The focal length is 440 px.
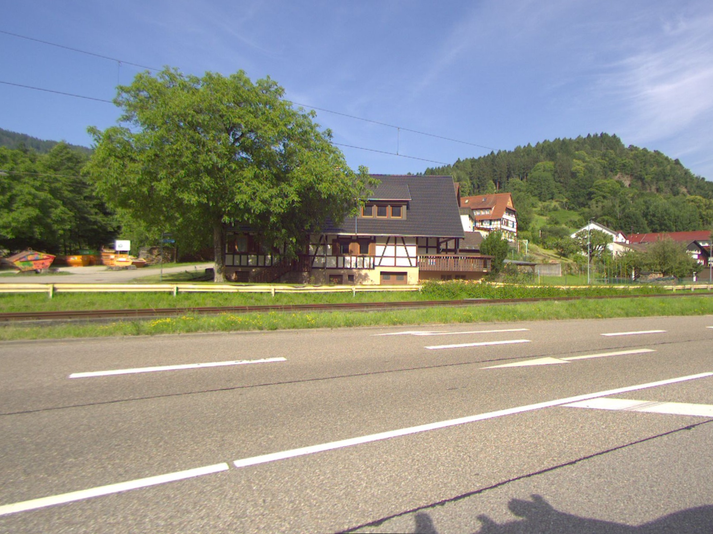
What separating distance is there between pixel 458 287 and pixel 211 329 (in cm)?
1676

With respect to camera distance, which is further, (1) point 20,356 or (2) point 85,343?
(2) point 85,343

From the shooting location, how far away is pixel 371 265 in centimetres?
3386

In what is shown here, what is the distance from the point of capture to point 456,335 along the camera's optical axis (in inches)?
389

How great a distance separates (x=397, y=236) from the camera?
33882 mm

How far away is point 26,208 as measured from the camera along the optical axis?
53.0 m

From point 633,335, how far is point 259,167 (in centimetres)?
2359

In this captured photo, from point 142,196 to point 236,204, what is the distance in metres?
4.99

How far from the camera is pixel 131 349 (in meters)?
7.69

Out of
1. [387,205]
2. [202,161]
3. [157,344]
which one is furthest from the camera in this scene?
[387,205]

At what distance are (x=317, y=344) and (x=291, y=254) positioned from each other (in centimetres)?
2596

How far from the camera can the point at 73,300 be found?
15797mm

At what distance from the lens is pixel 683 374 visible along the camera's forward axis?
6383 millimetres

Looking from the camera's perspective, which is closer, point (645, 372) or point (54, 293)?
point (645, 372)

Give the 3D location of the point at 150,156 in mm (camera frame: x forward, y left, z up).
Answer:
(25832, 11773, 6097)

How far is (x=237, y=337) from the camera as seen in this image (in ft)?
29.9

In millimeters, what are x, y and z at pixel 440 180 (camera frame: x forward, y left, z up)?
(37434, -7280, 7166)

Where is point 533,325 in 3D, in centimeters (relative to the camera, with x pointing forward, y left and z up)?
(1205, -497, -159)

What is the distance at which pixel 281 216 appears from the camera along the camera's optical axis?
29.7 metres

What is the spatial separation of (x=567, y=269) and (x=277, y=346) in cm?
6589

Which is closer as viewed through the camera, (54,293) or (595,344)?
(595,344)

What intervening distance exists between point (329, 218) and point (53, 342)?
74.2 feet

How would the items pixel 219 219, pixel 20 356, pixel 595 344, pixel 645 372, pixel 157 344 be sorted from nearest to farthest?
pixel 645 372 < pixel 20 356 < pixel 157 344 < pixel 595 344 < pixel 219 219
